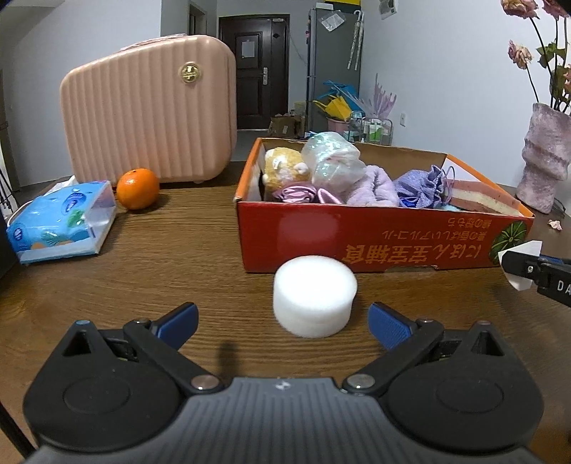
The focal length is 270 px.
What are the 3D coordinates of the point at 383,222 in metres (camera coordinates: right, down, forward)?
(0.078, -0.013, 0.200)

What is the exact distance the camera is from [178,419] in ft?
0.143

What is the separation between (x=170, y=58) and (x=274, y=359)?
0.373 metres

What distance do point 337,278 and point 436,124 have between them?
1.407m

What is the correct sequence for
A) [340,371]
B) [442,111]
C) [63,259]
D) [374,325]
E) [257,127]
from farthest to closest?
[257,127]
[442,111]
[63,259]
[340,371]
[374,325]

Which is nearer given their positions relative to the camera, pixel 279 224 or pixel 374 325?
pixel 374 325

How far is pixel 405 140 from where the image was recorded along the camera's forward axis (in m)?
1.552

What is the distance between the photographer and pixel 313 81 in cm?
243.2

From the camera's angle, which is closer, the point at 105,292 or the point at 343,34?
the point at 105,292

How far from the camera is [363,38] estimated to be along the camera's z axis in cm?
208.2

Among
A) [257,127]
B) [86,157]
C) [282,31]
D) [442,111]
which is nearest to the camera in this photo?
[86,157]

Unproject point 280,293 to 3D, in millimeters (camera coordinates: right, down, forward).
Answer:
(-2, 36, 175)

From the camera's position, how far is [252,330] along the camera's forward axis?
0.183 metres

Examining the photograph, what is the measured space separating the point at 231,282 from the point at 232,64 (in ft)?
1.157

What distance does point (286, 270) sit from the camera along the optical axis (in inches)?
7.50

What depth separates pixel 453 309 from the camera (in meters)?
0.194

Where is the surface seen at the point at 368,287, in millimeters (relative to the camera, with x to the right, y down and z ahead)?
(72, 42, 220)

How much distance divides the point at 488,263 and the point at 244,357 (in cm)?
26.6

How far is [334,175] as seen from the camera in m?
0.238

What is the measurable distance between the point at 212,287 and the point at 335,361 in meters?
0.117

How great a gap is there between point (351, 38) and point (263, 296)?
9.750 ft

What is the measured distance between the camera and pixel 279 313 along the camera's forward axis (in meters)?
0.180

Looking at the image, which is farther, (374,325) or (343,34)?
(343,34)
